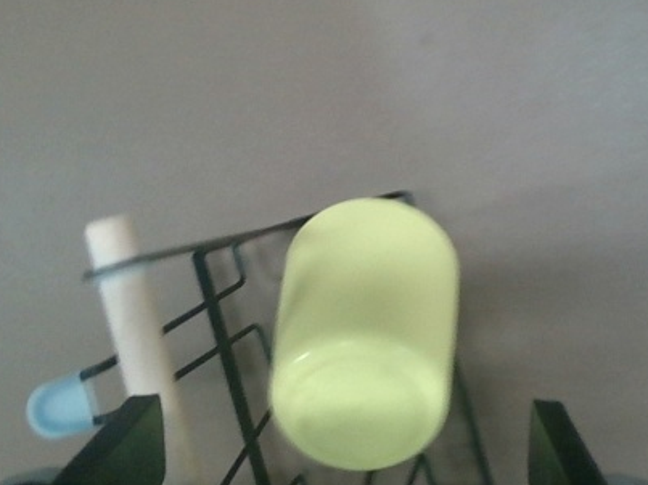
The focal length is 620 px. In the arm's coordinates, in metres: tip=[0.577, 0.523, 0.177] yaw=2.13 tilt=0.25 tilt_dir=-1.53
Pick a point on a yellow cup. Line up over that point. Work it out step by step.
Yellow cup: at (365, 328)
Going straight down, the gripper lands at: (377, 381)
Error right in the image ≈ -0.004 m
Error up in the image ≈ 0.016 m
Image right, in the arm's axes = (cos(yaw), sin(yaw)) = (cos(2.13), sin(2.13)) = (-0.531, 0.848)
Image up, in the arm's axes = (-sin(yaw), cos(yaw)) = (-0.848, -0.531)
Move = error right · image right + error up · image up = -0.004 · (-0.531, 0.848) + 0.016 · (-0.848, -0.531) = (-0.011, -0.012) m
Goal = tip + move = (0.577, 0.523) + (-0.011, -0.012) = (0.566, 0.511) m
Length of the move = √((-0.011)² + (-0.012)²) = 0.016 m
Lined up to begin with (within 0.02 m)? 0.016 < 0.02, so yes
